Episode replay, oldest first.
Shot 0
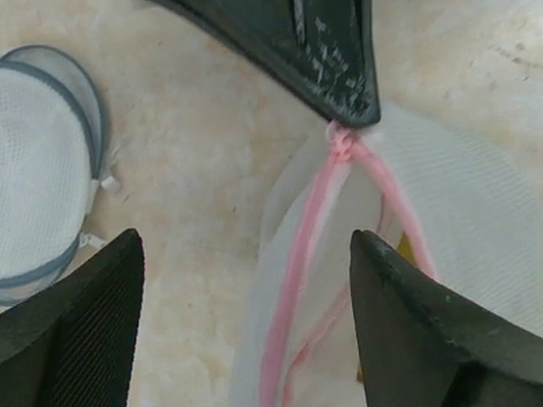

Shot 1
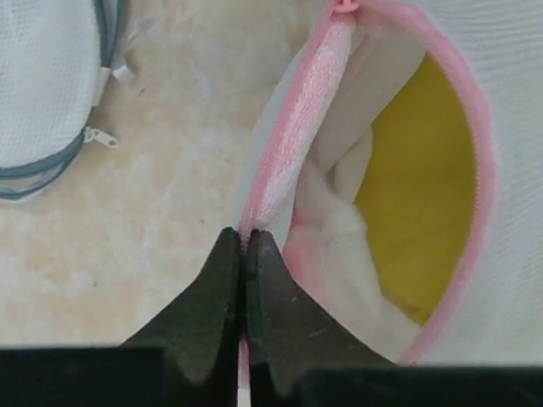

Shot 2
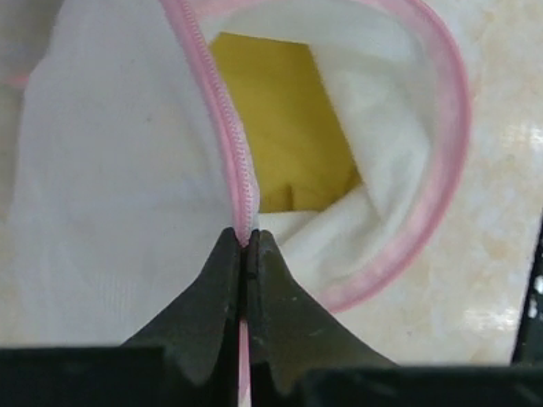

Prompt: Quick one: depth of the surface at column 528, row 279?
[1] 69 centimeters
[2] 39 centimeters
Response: 2

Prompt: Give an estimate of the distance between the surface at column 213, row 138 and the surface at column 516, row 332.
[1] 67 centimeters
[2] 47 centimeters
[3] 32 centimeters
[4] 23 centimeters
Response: 3

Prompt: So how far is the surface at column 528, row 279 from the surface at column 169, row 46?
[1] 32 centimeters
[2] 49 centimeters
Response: 1

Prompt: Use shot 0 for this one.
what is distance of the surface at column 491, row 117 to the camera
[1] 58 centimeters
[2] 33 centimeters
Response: 2

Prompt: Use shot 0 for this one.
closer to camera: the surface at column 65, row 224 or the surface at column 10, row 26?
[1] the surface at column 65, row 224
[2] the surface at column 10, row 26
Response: 1

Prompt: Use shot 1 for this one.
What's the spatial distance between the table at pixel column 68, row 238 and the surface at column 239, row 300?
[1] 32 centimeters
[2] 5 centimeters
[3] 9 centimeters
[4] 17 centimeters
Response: 1

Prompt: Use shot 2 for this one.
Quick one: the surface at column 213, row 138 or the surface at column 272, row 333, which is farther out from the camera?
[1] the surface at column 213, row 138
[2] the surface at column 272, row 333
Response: 1

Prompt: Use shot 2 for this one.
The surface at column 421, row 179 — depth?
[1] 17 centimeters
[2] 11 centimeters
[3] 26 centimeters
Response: 3

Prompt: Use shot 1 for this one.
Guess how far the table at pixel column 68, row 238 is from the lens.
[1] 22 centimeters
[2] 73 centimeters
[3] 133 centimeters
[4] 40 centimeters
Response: 4

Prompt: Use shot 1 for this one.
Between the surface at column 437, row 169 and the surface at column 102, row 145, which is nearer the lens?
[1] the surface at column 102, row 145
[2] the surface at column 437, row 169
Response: 2

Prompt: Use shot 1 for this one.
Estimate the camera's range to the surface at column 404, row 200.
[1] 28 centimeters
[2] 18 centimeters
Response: 1

